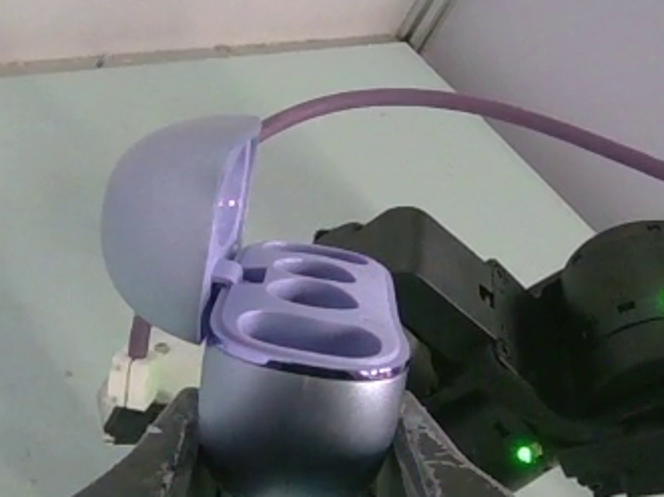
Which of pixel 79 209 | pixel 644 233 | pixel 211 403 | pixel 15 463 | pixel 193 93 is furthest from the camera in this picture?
pixel 193 93

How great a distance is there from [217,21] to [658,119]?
44.2cm

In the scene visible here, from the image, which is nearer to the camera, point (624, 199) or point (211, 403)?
point (211, 403)

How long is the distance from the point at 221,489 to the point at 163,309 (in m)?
0.032

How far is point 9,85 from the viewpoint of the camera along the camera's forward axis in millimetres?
629

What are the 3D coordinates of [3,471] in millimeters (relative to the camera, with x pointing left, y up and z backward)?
(166, -113, -425)

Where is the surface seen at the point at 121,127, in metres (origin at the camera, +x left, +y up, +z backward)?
(0.160, 0.091, -0.657)

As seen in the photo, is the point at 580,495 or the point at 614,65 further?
the point at 614,65

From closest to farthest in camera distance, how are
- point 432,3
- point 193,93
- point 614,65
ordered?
point 193,93 < point 614,65 < point 432,3

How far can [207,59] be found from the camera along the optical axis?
0.768m

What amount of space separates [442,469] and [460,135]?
0.814 metres

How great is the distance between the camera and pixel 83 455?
0.451 metres

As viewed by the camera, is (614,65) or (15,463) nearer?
(15,463)

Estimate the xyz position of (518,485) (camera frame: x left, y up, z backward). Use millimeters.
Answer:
(-68, -88, -315)

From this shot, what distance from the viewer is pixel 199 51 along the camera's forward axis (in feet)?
2.639

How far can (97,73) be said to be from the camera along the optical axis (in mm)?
683

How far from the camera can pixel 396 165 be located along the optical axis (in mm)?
801

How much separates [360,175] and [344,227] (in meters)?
0.462

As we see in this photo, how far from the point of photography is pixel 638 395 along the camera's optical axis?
0.271 metres

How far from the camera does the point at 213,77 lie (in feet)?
2.498

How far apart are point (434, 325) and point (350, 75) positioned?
62.8 cm

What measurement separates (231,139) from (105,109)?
0.564 metres

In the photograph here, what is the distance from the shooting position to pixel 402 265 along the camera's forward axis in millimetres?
273
